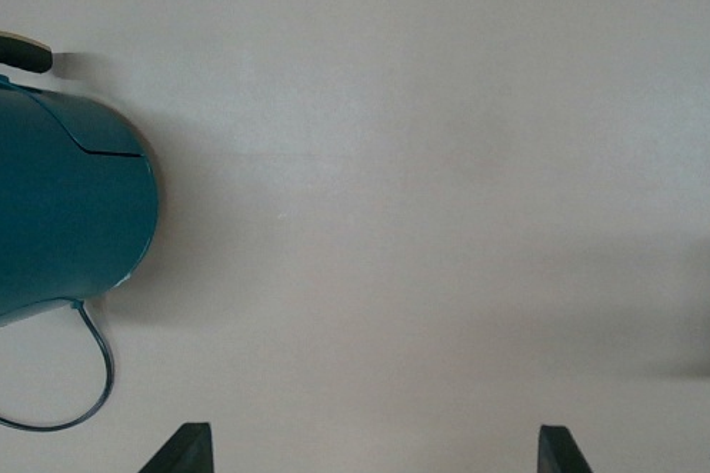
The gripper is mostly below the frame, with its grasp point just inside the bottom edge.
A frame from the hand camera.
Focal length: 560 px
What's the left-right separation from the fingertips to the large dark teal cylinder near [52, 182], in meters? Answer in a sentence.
To line the gripper up with the large dark teal cylinder near [52, 182], it needs to move 0.288 meters to the left.
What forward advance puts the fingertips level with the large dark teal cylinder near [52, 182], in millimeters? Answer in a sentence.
The large dark teal cylinder near [52, 182] lies ahead of the gripper tips, along the gripper axis, by 302 millimeters.
